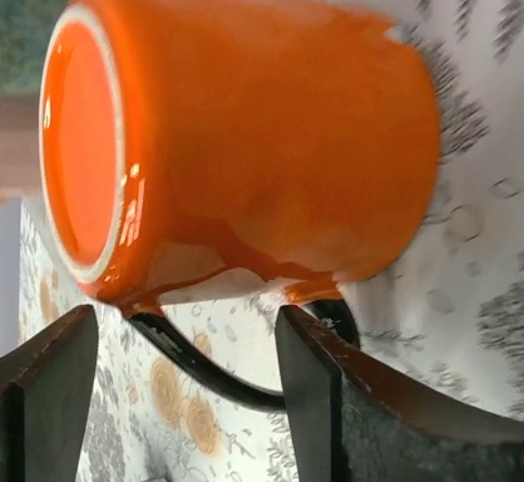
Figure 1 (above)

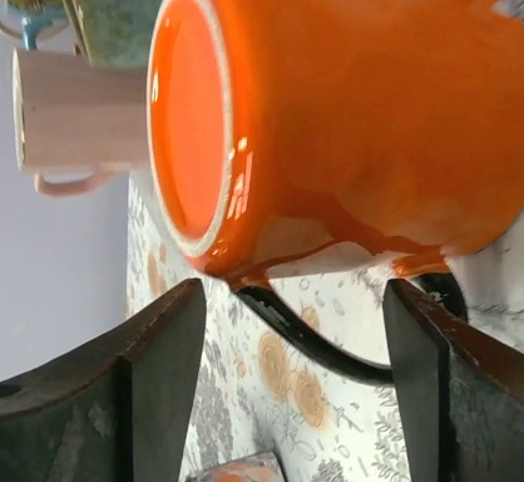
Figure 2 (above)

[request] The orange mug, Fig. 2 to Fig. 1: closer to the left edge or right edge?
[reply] Left edge.
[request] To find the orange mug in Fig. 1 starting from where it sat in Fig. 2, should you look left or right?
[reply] Left.
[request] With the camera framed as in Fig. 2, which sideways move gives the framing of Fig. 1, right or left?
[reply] Right.
